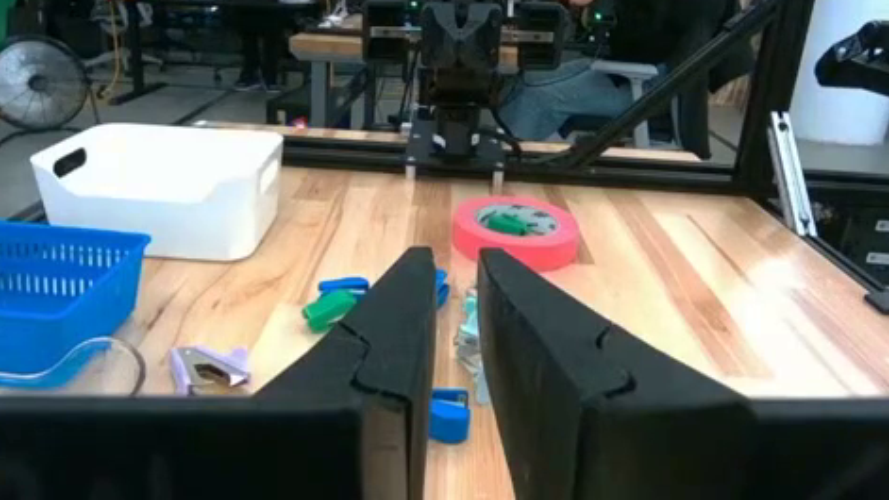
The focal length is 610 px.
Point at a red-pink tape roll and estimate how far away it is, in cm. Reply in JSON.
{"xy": [546, 251], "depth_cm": 53.1}
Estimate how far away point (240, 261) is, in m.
0.527
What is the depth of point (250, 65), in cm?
423.1
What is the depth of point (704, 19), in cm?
209.0
